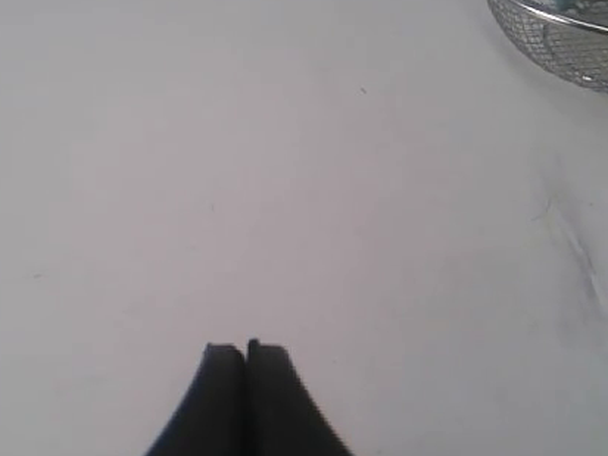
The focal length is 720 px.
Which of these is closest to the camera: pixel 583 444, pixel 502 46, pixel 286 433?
pixel 286 433

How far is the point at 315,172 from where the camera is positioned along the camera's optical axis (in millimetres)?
353

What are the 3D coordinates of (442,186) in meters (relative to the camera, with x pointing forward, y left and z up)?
(0.344, -0.064, 0.020)

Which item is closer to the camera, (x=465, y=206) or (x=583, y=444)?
(x=583, y=444)

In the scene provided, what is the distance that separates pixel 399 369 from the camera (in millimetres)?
270

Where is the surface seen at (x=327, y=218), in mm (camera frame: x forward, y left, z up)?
(330, -11, 4)

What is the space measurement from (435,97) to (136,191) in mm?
168

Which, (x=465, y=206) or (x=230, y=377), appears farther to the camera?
(x=465, y=206)

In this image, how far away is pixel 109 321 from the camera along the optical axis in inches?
11.32

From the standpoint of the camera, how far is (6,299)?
11.71 inches

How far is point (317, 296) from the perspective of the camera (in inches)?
11.64

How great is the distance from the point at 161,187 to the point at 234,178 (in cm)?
3.6

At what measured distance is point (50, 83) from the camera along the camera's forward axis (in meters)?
0.424

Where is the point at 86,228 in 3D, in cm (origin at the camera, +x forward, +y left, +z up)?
(32.8, 10.1, 0.0)

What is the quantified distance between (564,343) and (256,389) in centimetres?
20.6

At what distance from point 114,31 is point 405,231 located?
0.852 ft

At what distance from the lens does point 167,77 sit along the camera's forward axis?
424mm

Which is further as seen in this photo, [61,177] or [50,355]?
[61,177]

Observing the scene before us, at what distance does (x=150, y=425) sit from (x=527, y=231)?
17.7cm

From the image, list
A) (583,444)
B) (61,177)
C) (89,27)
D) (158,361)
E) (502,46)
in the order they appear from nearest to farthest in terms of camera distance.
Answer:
(583,444)
(158,361)
(61,177)
(502,46)
(89,27)

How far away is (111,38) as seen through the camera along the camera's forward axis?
1.509ft

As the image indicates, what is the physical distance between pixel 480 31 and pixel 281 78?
0.412 feet

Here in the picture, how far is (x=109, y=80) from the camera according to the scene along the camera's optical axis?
0.424 m
